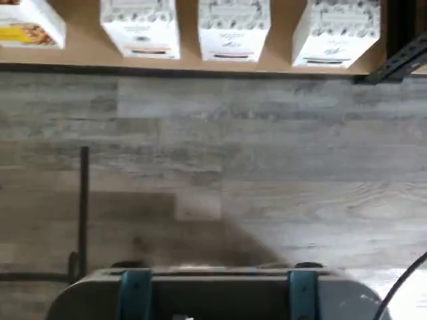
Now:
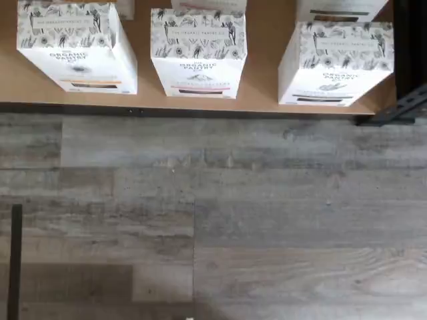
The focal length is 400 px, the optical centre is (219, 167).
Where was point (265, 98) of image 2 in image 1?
[281, 61]
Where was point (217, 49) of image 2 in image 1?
[248, 22]
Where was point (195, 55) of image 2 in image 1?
[231, 27]
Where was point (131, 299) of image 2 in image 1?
[173, 218]
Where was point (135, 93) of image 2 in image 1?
[178, 57]
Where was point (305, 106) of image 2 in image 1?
[313, 67]
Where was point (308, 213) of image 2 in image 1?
[313, 155]
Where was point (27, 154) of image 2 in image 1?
[91, 107]
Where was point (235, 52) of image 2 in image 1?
[261, 24]
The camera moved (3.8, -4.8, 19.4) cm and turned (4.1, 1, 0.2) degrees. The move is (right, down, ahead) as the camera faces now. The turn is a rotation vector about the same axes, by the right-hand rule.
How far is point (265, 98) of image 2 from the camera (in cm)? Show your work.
In image 1: (281, 61)
Lens distortion: small
With the camera's turn undone = (281, 61) rotated by (-4.1, -1, -0.2) degrees = (273, 91)
Disparity in x = 273 - 265 = 8 px, too small to triangulate
Depth ~ 69.5 cm
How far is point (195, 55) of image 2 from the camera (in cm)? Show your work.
In image 1: (231, 27)
Lens distortion: small
With the camera's turn undone = (231, 27) rotated by (-4.1, -1, -0.2) degrees = (223, 58)
Disparity in x = 223 - 195 = 28 px
Pixels from centre = 223 - 219 = 4 px
Depth = (focal length * move right - pixels from centre * move ahead) / disparity = (400 * 3.8 - 4 * 19.4) / 28 = (1520 - 77.6) / 28 = 1442.4 / 28 = 51.5 cm
